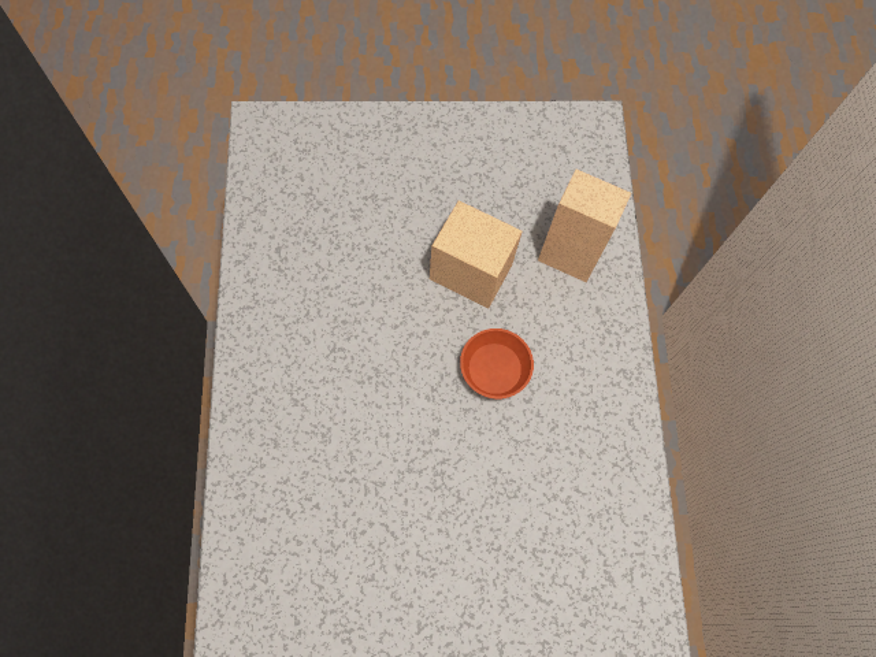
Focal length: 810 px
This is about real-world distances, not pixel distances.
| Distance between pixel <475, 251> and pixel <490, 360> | 5.1 inches |
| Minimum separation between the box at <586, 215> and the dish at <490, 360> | 4.2 inches |
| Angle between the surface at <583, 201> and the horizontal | 0° |
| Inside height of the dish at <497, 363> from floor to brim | 0.8 inches |
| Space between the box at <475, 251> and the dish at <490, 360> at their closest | 1.3 inches |
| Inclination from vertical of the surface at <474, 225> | 90° |
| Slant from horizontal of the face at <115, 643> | 90° |
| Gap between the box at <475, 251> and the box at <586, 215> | 1.2 inches |
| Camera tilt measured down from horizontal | 70° |
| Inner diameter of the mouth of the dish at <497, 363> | 3.0 inches |
